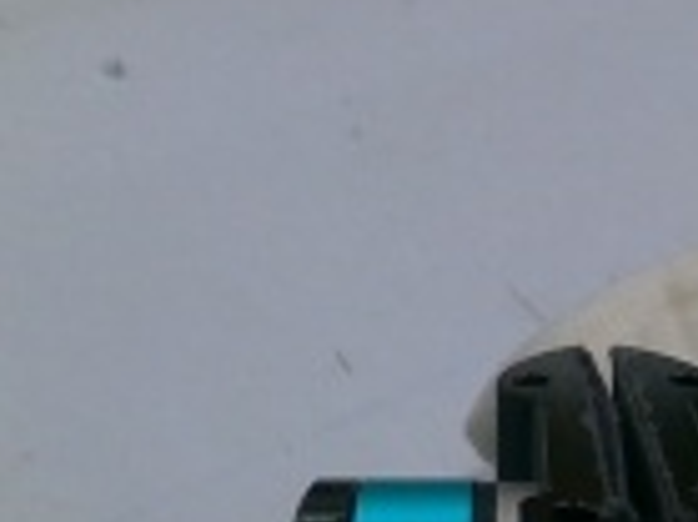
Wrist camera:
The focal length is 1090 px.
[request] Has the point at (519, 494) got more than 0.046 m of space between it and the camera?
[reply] yep
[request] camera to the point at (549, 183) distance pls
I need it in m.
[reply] about 0.260 m
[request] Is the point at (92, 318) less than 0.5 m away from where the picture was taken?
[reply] yep
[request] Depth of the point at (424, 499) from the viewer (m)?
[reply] about 0.085 m
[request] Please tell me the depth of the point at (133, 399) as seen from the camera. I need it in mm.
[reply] about 203 mm
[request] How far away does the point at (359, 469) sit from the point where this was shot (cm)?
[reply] about 19.6 cm
